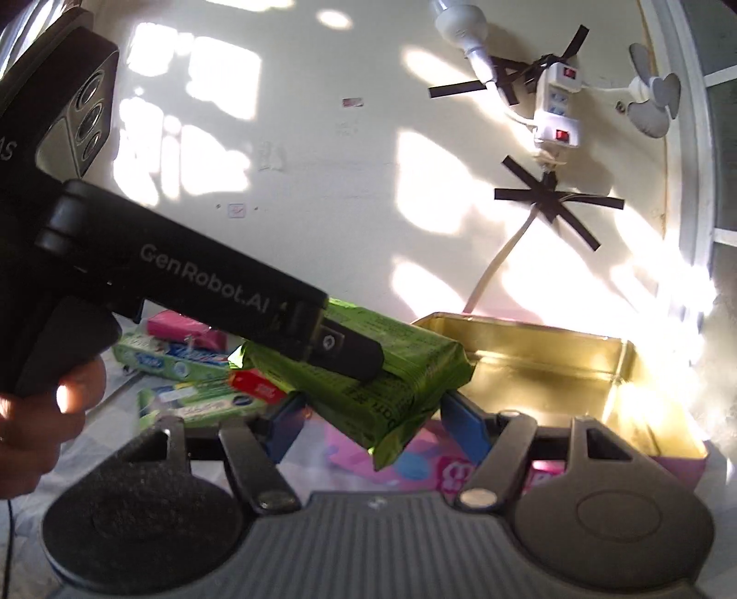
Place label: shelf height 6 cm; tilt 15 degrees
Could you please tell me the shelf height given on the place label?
6 cm

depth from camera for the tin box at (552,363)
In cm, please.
45 centimetres

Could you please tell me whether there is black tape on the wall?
Yes, there is.

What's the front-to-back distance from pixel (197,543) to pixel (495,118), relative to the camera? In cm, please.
39 centimetres

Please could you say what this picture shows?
It shows a gripper holding a green package near an open, gold-lined box in a sunlit room.

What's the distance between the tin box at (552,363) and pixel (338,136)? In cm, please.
46 centimetres

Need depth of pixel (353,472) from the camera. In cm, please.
25 centimetres

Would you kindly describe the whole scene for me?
A black gripper holds a green package in front of an open box with a shiny gold interior, while another black device and part of a hand appear on the left. More colorful packages lie on the surface behind. Patches of sunlight fall on a pale wall, where a power strip and cable are fixed near black tape.

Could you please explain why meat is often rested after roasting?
Resting lets the juices settle back through the meat, so less is lost when it is sliced.

